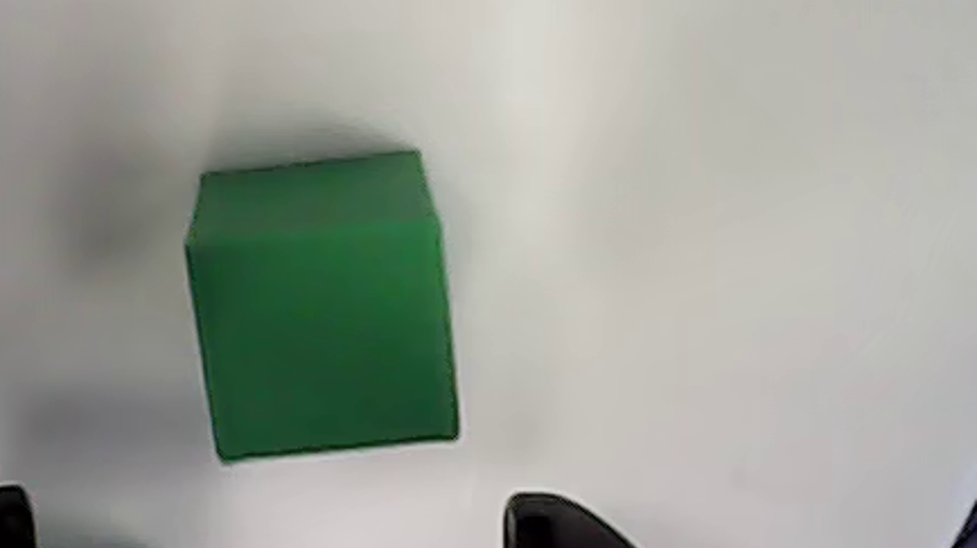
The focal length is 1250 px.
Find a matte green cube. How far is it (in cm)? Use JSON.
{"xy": [317, 260], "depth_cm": 10.0}
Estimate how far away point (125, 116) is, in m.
0.11
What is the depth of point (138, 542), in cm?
12.4
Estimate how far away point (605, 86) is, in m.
0.12
